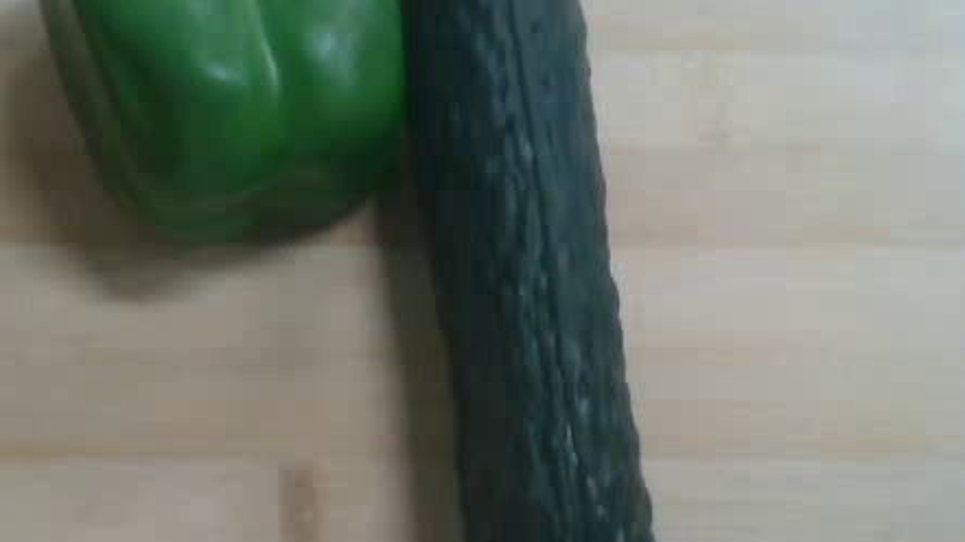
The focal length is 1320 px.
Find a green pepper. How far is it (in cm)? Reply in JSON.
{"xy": [222, 7], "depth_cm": 23.9}
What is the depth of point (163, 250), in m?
0.285
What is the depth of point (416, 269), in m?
0.287
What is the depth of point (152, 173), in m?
0.250
